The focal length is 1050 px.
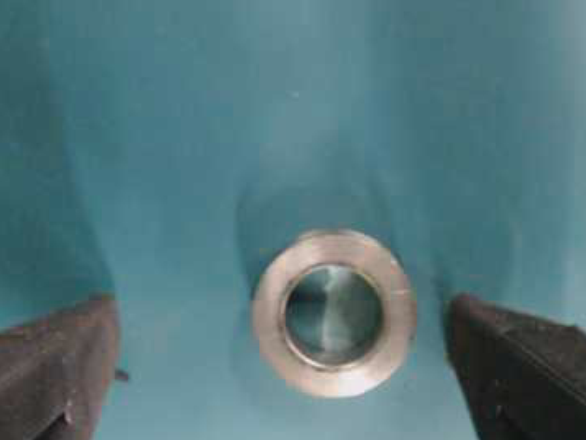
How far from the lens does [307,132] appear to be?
0.151 meters

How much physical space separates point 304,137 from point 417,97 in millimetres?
17

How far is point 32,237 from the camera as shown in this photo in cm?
15.1

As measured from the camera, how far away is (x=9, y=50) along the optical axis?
5.86 inches

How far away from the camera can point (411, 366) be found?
0.153m

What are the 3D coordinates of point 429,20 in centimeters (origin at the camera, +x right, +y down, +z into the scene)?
(2.0, -2.9, 15.1)

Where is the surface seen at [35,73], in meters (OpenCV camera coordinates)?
(-0.036, -0.021, 0.149)

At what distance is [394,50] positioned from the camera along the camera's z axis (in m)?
0.152

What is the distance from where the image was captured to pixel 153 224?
15.1 cm

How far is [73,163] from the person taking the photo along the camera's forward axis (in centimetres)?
15.0

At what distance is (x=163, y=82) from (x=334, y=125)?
0.025 m

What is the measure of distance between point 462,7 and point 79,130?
0.057 meters

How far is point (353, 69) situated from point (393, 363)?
4.2 centimetres

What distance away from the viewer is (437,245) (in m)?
0.151

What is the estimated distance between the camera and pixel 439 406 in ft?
0.501

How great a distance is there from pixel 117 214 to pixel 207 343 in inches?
0.90

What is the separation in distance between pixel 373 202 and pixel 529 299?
0.027 m

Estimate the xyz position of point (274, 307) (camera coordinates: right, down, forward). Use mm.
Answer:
(-3, 12, 147)
